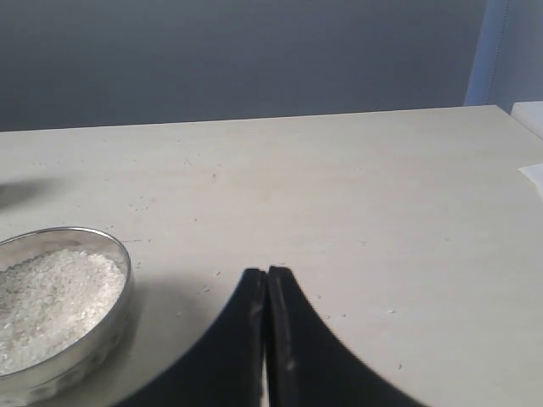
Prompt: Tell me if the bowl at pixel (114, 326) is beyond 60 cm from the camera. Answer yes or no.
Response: no

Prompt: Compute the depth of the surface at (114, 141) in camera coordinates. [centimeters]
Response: 63.0

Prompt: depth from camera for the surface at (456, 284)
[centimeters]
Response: 35.8

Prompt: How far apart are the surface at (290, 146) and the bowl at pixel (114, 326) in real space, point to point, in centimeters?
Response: 36.7

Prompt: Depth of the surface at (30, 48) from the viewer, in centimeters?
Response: 79.3

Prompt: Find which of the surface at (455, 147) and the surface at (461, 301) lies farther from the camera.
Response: surface at (455, 147)

